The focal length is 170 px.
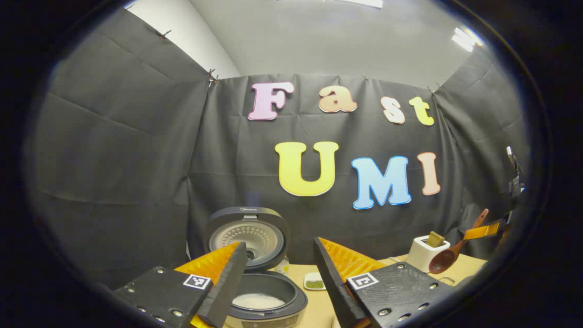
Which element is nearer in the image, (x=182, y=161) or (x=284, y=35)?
(x=182, y=161)

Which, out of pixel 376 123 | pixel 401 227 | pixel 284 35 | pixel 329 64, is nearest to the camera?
pixel 401 227

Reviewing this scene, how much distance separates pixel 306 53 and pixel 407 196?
95.38 inches

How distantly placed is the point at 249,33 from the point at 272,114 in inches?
76.05

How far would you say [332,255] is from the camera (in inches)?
4.75

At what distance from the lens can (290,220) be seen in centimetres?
78.7

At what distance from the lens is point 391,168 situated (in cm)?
81.4

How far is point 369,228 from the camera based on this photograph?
750 millimetres

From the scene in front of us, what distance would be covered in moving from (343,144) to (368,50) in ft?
6.730

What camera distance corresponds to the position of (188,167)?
83.3cm

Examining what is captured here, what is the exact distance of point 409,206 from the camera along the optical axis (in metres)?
0.747

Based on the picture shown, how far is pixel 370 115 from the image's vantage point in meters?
0.910

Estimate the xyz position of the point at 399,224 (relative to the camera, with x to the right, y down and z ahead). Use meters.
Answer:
(0.613, 0.392, 0.728)

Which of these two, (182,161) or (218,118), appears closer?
(182,161)

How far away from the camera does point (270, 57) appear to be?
6.881ft

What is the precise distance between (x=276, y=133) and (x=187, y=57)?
0.925 meters

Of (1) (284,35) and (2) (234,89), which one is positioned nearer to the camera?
(2) (234,89)

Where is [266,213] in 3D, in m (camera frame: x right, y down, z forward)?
(-0.059, 0.136, 0.380)

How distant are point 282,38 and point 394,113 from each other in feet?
6.528

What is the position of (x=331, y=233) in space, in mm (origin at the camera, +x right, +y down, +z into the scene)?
(207, 402, 766)

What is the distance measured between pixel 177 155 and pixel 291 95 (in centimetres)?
81.7

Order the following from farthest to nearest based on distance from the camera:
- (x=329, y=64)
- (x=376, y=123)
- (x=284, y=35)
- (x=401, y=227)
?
(x=329, y=64) → (x=284, y=35) → (x=376, y=123) → (x=401, y=227)

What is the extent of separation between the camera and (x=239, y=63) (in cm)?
222.9
